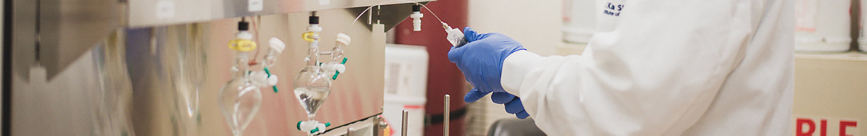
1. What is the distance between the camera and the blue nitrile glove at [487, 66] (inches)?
47.4 inches
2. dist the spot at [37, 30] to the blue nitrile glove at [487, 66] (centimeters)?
57.8 centimeters
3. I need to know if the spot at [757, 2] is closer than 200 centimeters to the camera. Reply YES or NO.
YES
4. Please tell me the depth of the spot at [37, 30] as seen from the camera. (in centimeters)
77.1 centimeters
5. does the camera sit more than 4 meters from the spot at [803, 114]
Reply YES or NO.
NO
